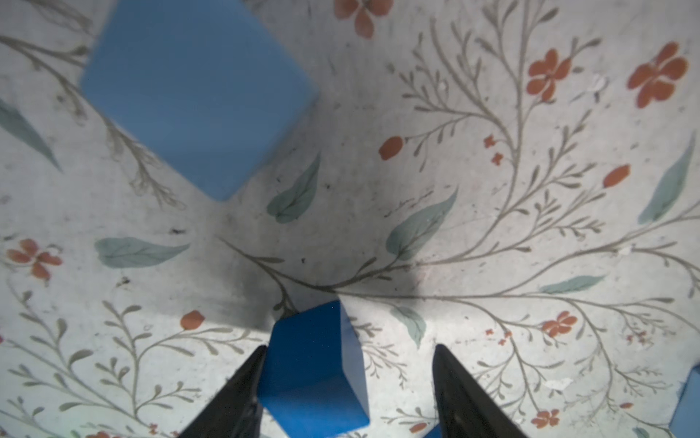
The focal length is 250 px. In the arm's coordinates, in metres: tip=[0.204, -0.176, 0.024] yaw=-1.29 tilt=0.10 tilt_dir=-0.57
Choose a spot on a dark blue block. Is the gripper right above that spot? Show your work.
Dark blue block: at (312, 388)
Going straight down, the gripper lands at: (348, 361)
Offset right in the image ≈ -0.013 m
Offset up in the image ≈ 0.010 m, after correcting for the viewing angle (in raw pixels, the point is below the landing spot)
Image right, in the arm's axes = (cos(yaw), sin(yaw)) = (cos(-1.29), sin(-1.29)) = (0.277, -0.961)
Image up, in the arm's axes = (-sin(yaw), cos(yaw)) = (0.961, 0.277)
Move = offset right * image right + offset up * image up = -0.013 * (0.277, -0.961) + 0.010 * (0.961, 0.277) = (0.006, 0.015) m
Goal = tip + move = (0.204, -0.176) + (0.006, 0.015) = (0.210, -0.161) m
Distance to move = sqrt(0.006^2 + 0.015^2) = 0.016 m
Lined up (within 0.02 m)? 0.016 < 0.02, so yes
